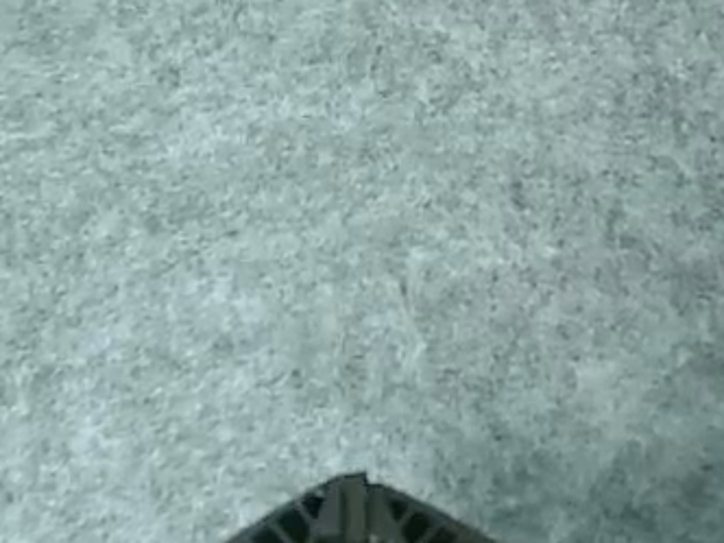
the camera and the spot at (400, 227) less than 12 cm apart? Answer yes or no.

No.

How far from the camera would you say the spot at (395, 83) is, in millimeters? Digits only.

209

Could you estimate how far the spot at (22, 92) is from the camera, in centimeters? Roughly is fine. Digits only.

23

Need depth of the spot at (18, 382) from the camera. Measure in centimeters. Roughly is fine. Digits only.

19

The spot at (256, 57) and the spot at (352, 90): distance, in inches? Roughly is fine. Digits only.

1

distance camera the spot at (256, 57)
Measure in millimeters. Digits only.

221

